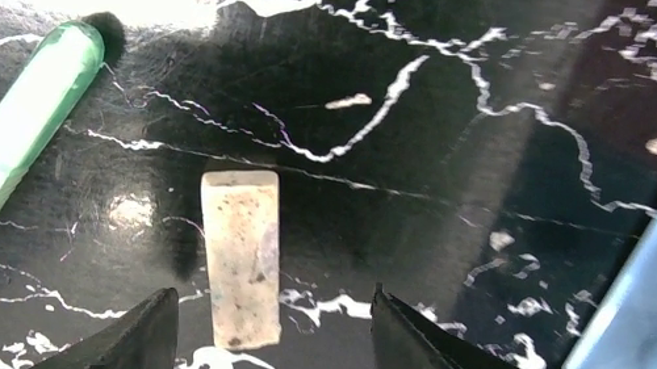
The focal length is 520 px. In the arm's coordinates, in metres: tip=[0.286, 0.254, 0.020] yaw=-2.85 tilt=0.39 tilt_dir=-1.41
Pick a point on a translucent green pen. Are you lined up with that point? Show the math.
Translucent green pen: at (63, 66)
Spot straight below the gripper: (271, 301)
Gap right in the image: about -0.045 m
Gap up in the image: about 0.067 m
Image right, in the arm's axes = (cos(yaw), sin(yaw)) = (cos(-2.85), sin(-2.85)) = (-0.958, -0.287)
Image up, in the arm's axes = (-sin(yaw), cos(yaw)) = (0.287, -0.958)
Move = gap right * image right + gap up * image up = -0.045 * (-0.958, -0.287) + 0.067 * (0.287, -0.958) = (0.062, -0.051) m
New position = tip + move = (0.286, 0.254) + (0.062, -0.051) = (0.348, 0.203) m
Length of the move = sqrt(0.062^2 + (-0.051)^2) = 0.080 m
Lined up (within 0.02 m)? 0.080 >= 0.02, so no
